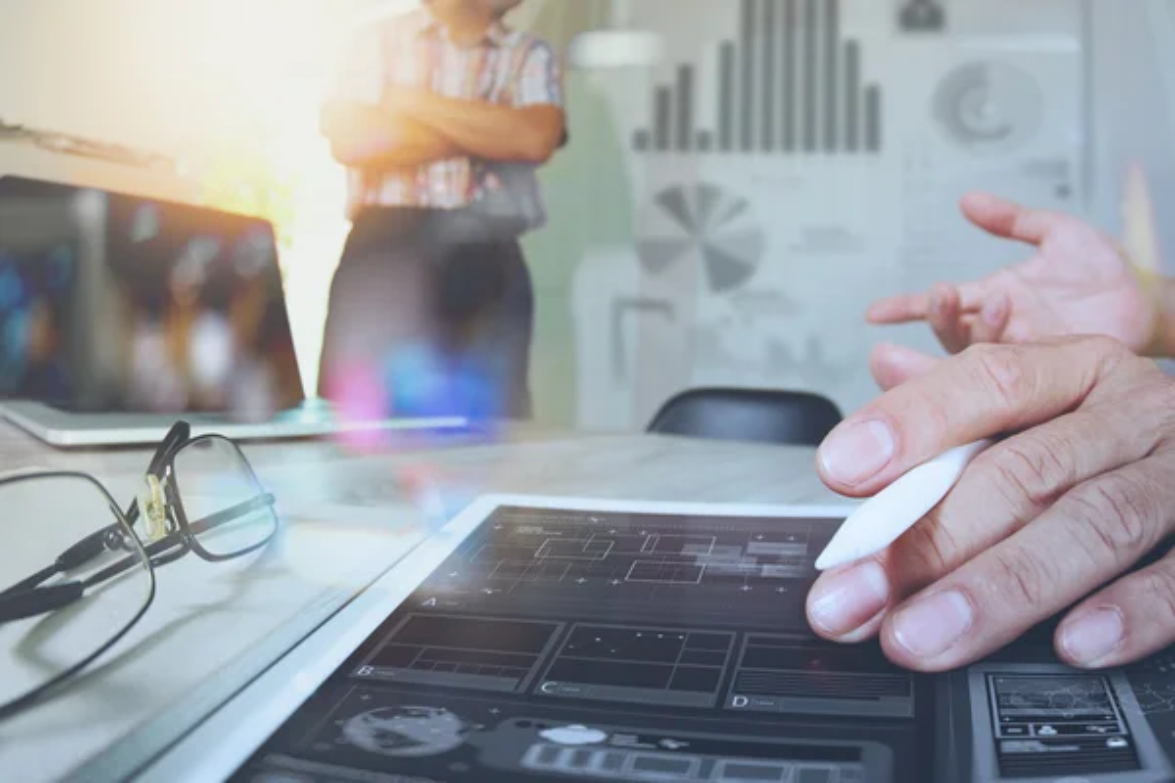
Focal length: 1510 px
If I'm looking through this camera, how far away is the eyeglass lens at pixel <222, 498>?
Answer:
Close to 431 mm.
Need the farther of the white stylus pen and the spot at <169, 75> from the camera.
Answer:
That's the spot at <169, 75>.
Nearer to camera: the spot at <16, 102>, or the spot at <96, 329>?
Answer:
The spot at <16, 102> is in front.
Estimate how far from the lens the spot at <1123, 310> is.
Answer:
Looks like 584 mm.
How far is it from the white stylus pen at pixel <897, 507> over to the eyeglass lens at pixel <222, 498>?
Answer:
Just about 196 mm.
